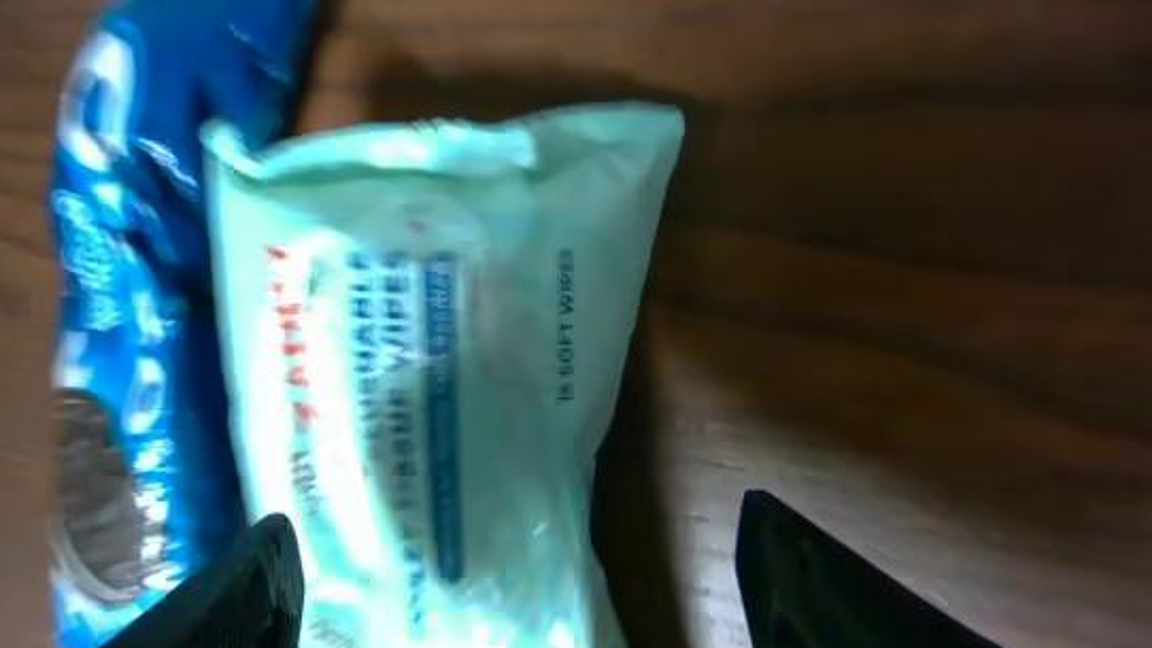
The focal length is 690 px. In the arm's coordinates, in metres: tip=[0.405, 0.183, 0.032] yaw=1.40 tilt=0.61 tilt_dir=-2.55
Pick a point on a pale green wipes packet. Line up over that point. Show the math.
Pale green wipes packet: pixel (432, 247)
Where the gripper would land: (517, 550)
Gap right in the image: about -0.010 m
Gap up in the image: about 0.044 m
Image right, in the arm's axes = (cos(yaw), sin(yaw)) = (cos(1.40), sin(1.40)) = (0.170, 0.985)
Image up, in the arm's axes = (-sin(yaw), cos(yaw)) = (-0.985, 0.170)
Move = gap right * image right + gap up * image up = -0.010 * (0.170, 0.985) + 0.044 * (-0.985, 0.170) = (-0.045, -0.002) m
New position = tip + move = (0.405, 0.183) + (-0.045, -0.002) = (0.360, 0.181) m
Distance to move = sqrt((-0.045)^2 + (-0.002)^2) = 0.045 m
Lined up before the move (within 0.02 m)? 0.045 >= 0.02, so no
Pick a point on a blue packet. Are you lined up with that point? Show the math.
Blue packet: pixel (192, 56)
Where the gripper would land: (517, 550)
Gap right in the image: about -0.072 m
Gap up in the image: about 0.085 m
Image right, in the arm's axes = (cos(yaw), sin(yaw)) = (cos(1.40), sin(1.40)) = (0.170, 0.985)
Image up, in the arm's axes = (-sin(yaw), cos(yaw)) = (-0.985, 0.170)
Move = gap right * image right + gap up * image up = -0.072 * (0.170, 0.985) + 0.085 * (-0.985, 0.170) = (-0.096, -0.056) m
New position = tip + move = (0.405, 0.183) + (-0.096, -0.056) = (0.309, 0.127) m
Distance to move = sqrt((-0.096)^2 + (-0.056)^2) = 0.111 m
Lined up (within 0.02 m)? 0.111 >= 0.02, so no
